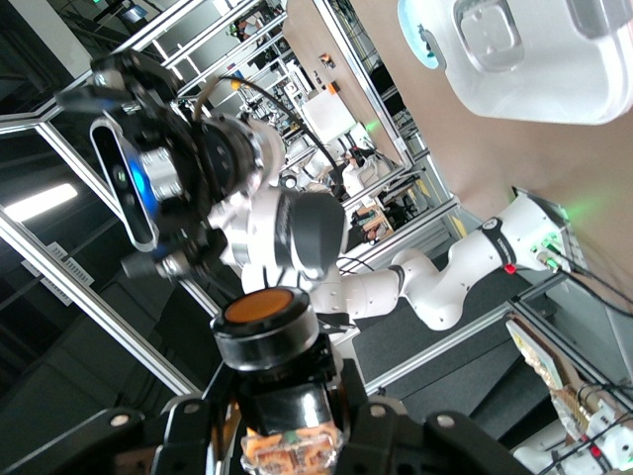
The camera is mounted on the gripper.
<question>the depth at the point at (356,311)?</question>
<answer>Approx. 82 centimeters.</answer>
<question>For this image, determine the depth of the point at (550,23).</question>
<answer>Approx. 33 centimeters.</answer>
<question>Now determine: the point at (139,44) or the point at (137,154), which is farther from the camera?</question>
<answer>The point at (139,44).</answer>
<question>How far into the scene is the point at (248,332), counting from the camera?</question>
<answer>Approx. 13 centimeters.</answer>
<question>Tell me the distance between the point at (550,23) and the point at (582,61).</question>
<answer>Approx. 4 centimeters.</answer>
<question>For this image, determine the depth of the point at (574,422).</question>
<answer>Approx. 160 centimeters.</answer>
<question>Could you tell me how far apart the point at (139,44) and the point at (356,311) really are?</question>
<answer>Approx. 117 centimeters.</answer>
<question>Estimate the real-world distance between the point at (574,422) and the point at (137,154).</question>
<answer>Approx. 199 centimeters.</answer>
